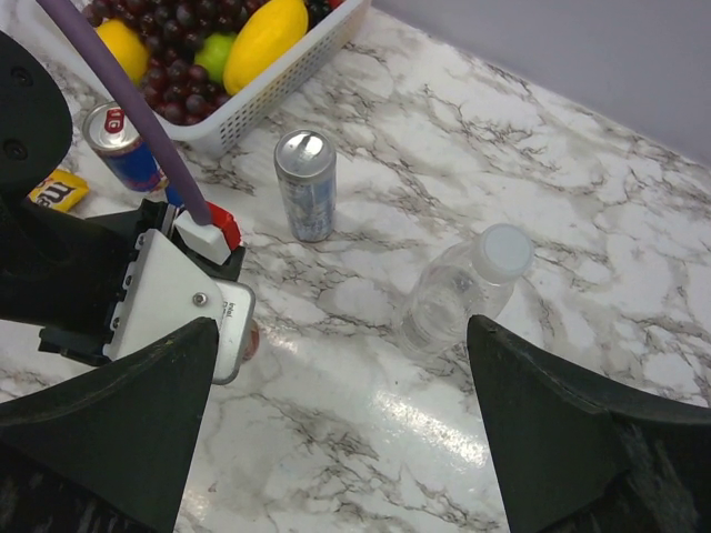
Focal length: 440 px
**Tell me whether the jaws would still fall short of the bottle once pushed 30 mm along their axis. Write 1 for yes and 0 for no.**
1

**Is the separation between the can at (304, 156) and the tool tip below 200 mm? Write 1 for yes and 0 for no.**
0

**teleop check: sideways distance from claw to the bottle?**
75 mm to the right

